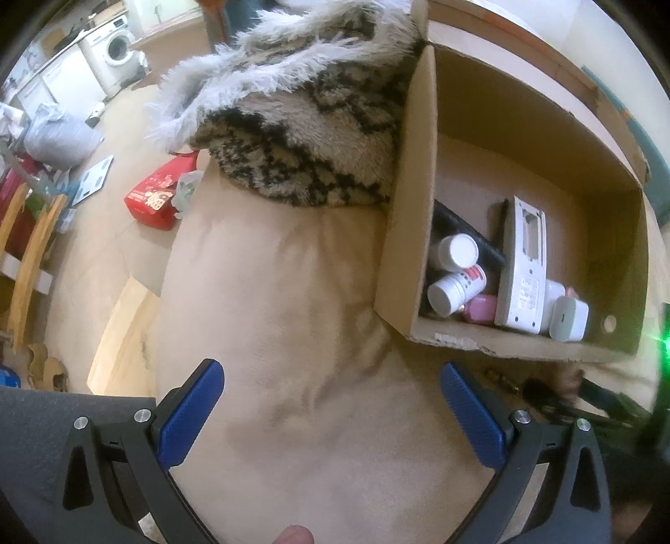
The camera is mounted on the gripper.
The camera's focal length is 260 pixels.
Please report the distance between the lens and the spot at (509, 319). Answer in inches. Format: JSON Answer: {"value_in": 6.7}
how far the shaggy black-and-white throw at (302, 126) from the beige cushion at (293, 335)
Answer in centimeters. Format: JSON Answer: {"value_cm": 16.0}
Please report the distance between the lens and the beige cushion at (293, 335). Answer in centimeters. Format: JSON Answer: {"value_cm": 18.6}
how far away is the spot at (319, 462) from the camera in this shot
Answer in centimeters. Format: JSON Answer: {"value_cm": 15.6}
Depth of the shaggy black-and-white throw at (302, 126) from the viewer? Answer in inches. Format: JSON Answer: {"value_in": 6.7}
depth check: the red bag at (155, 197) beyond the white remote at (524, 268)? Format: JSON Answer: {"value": true}
